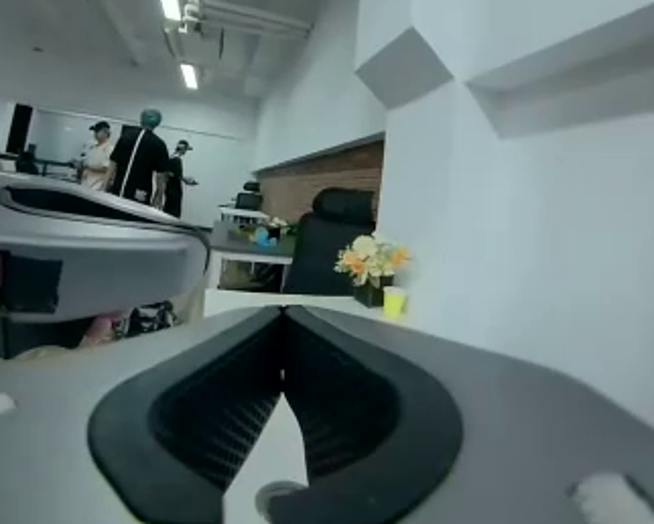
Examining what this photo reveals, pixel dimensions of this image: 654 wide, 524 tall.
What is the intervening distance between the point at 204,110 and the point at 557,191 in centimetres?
516.6

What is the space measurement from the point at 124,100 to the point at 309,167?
12.675ft

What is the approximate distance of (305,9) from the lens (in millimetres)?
2420

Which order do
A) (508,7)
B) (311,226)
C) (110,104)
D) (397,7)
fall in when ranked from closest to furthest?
(508,7) < (397,7) < (311,226) < (110,104)

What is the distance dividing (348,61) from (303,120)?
0.931 metres

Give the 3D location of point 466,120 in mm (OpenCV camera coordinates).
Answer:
(419, -383, 801)

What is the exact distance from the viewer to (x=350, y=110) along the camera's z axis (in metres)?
1.595

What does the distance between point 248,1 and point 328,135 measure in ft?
7.243

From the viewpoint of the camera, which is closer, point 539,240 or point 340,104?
point 539,240

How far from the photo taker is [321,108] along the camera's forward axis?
206.1cm

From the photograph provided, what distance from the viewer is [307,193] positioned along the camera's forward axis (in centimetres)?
272.2

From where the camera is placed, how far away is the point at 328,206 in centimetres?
155.2

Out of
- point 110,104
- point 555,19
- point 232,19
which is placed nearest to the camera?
point 555,19

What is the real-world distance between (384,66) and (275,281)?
249.9 cm

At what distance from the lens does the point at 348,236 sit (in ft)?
4.876

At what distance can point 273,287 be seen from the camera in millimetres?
3141

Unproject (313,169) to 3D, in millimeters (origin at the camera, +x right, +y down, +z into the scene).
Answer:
(-105, -788, 2570)

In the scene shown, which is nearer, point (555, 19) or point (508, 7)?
point (555, 19)

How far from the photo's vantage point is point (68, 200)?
0.115 meters

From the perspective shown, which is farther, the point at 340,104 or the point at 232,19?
the point at 232,19

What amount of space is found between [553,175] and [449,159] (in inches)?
11.16

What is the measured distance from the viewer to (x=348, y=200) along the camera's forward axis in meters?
1.490

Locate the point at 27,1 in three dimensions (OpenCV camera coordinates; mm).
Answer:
(-4099, -3192, 1911)
